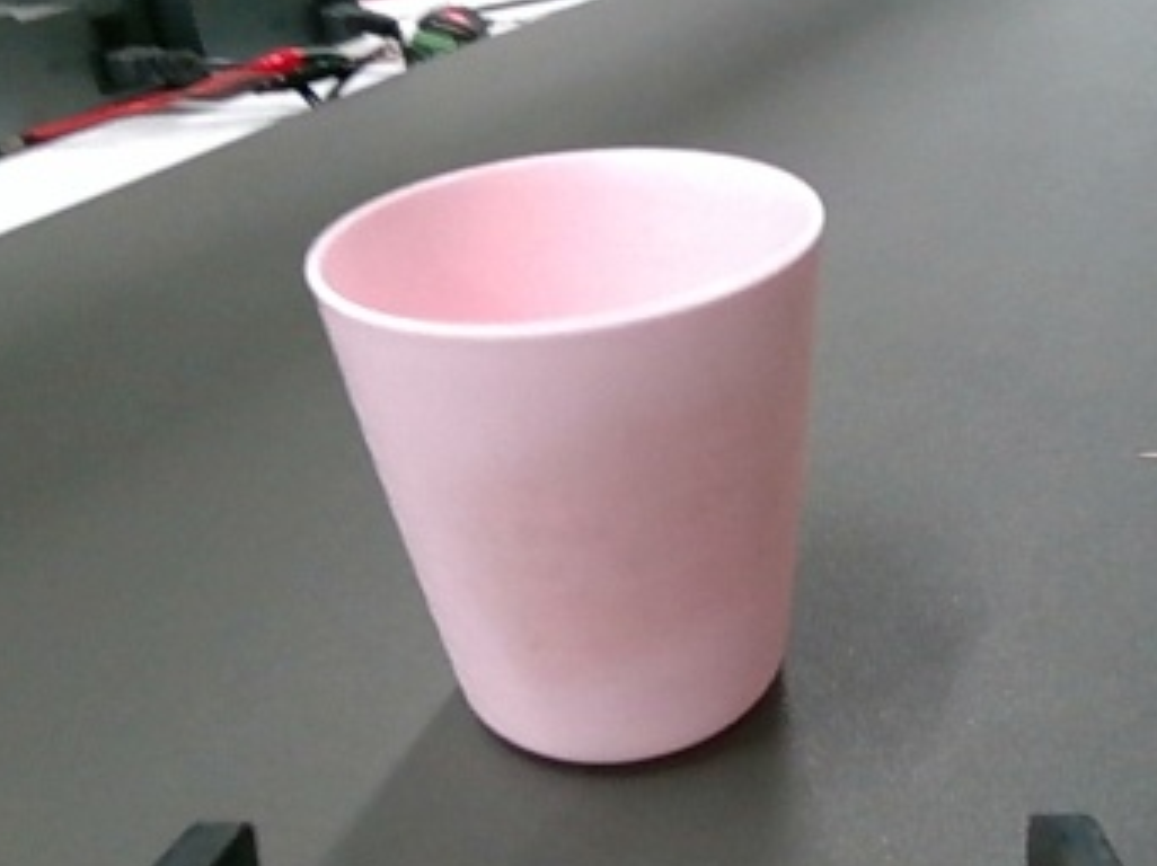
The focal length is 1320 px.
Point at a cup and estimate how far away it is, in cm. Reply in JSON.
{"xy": [570, 333], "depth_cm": 16.2}
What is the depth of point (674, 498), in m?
0.181
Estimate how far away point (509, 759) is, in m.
0.212
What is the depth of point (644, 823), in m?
0.198
